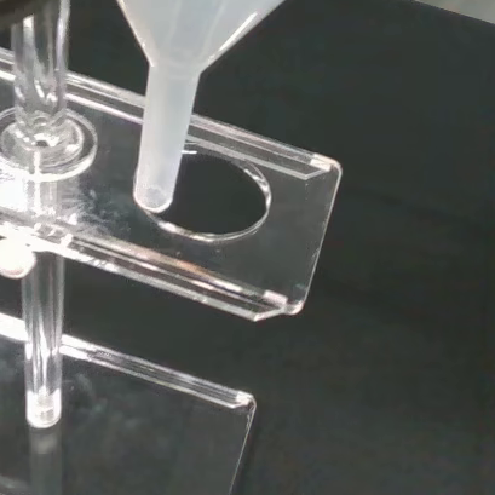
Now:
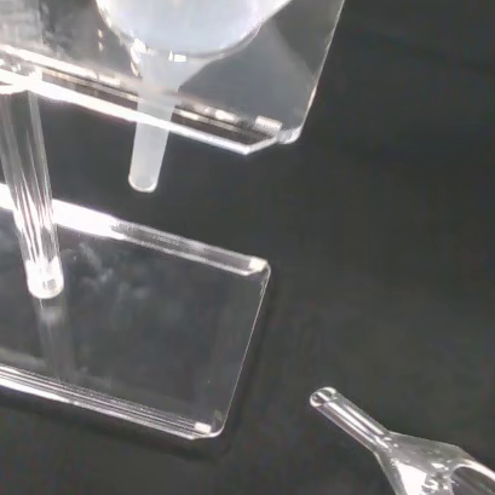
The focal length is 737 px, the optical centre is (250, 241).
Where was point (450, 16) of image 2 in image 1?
[419, 169]
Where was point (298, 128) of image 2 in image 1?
[301, 301]
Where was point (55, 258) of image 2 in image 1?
[57, 390]
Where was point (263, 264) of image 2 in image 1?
[249, 398]
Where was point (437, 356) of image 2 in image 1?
[411, 493]
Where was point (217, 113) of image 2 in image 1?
[232, 286]
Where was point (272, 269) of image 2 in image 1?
[258, 403]
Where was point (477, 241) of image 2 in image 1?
[447, 381]
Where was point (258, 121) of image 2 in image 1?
[267, 295]
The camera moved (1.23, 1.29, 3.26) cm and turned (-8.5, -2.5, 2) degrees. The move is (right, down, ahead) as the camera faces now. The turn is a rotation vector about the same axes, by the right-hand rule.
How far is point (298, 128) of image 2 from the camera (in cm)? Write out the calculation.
In image 1: (301, 301)
Lens distortion: small
Without the rotation = (301, 301) rotated by (8.5, 2.5, -2) degrees = (334, 189)
Parallax in y = 189 - 128 = 61 px
Pixels from centre = 189 - 241 = -52 px
Depth = (focal length * move down - pixels from centre * move ahead) / parallax = (737 * 1.29 - (-52) * 3.26) / 61 = (950.73 - (-169.52)) / 61 = 1120.25 / 61 = 18.4 cm
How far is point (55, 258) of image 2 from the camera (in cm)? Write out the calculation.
In image 1: (57, 390)
Lens distortion: small
Without the rotation = (57, 390) rotated by (8.5, 2.5, -2) degrees = (98, 284)
Parallax in x = 98 - 55 = 43 px
Pixels from centre = 98 - 250 = -152 px
Depth = (focal length * move right - pixels from centre * move ahead) / parallax = (737 * 1.23 - (-152) * 3.26) / 43 = (906.51 - (-495.52)) / 43 = 1402.03 / 43 = 32.6 cm
